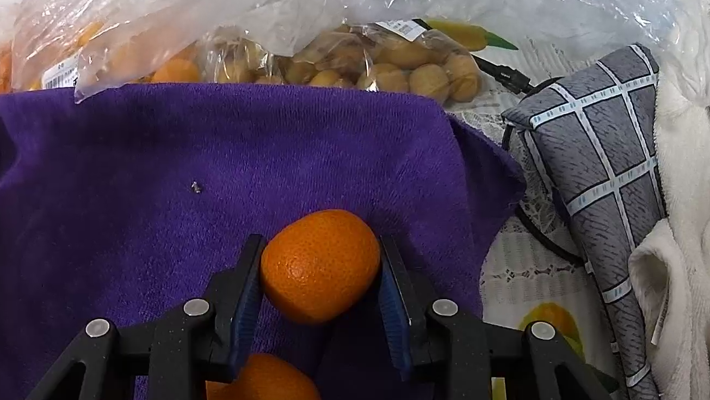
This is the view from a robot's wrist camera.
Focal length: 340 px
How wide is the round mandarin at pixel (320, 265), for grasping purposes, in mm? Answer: 38 millimeters
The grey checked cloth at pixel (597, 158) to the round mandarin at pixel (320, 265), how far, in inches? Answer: 5.1 inches
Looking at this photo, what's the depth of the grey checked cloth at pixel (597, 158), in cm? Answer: 11.3 centimeters
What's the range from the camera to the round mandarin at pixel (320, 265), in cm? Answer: 9.3 centimeters
